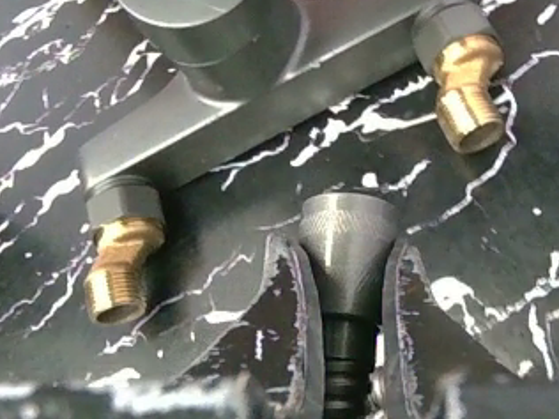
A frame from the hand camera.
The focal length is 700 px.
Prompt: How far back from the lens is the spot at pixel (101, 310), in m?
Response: roughly 0.261 m

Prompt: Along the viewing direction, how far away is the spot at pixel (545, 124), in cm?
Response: roughly 23.5 cm

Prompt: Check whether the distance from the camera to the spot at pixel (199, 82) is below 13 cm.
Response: nope

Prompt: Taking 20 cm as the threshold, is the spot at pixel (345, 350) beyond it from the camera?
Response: nope

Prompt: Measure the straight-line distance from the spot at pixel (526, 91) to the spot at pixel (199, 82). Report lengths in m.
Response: roughly 0.120 m

